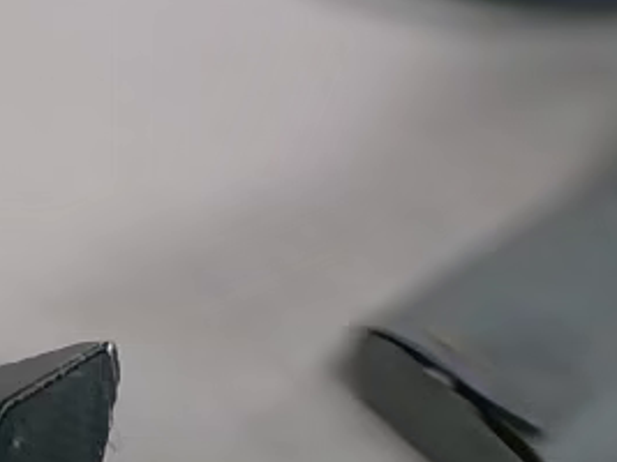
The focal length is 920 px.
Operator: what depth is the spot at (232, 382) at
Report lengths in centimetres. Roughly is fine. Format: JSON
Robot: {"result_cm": 22}
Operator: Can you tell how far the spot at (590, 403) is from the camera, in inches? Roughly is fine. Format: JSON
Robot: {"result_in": 7}
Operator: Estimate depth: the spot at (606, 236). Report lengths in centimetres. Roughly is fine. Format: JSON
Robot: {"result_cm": 21}
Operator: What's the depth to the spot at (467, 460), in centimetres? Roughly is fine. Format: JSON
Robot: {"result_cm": 18}
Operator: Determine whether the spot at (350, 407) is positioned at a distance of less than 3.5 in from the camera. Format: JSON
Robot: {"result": false}
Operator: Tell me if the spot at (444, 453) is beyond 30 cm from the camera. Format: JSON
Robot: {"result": false}
